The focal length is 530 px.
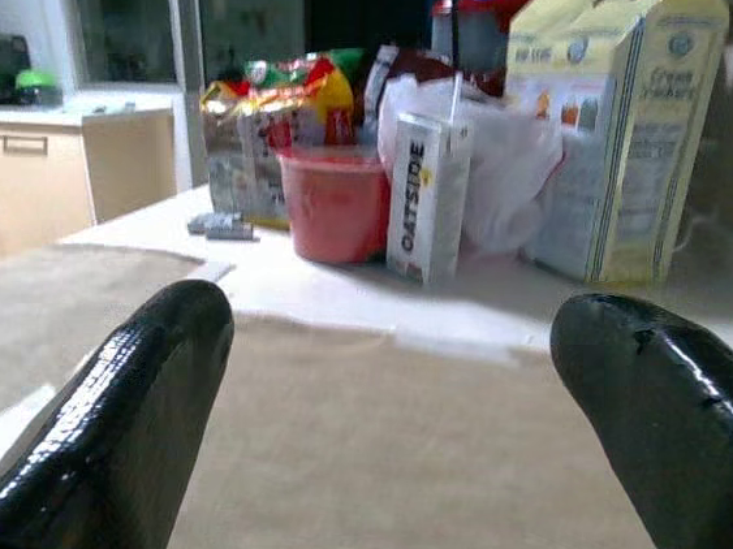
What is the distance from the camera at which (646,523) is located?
77 mm

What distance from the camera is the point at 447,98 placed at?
370 mm

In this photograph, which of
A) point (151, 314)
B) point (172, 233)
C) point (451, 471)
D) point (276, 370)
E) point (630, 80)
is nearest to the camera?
point (151, 314)

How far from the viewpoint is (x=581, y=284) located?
1.296 ft

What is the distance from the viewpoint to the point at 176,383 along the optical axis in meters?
0.074

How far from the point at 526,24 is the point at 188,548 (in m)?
0.443

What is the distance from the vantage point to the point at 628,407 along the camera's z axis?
80 mm

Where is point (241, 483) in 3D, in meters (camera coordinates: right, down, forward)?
(-0.047, 0.078, 0.192)

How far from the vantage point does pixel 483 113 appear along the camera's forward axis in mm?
363

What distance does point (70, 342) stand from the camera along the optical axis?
28.6cm

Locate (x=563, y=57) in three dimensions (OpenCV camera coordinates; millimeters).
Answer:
(142, -157, 377)

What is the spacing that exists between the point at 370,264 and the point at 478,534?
27.3 cm

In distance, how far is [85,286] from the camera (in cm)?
36.2

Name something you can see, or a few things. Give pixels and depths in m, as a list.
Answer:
- large yellow carton (615, 125): 0.349 m
- Oatside carton (425, 197): 0.363 m
- red cup (335, 204): 0.403 m
- white plastic bag (505, 167): 0.368 m

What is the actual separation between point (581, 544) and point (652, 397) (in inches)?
4.91

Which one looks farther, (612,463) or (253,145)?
(253,145)

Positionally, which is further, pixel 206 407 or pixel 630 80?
pixel 630 80

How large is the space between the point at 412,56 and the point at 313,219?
199mm
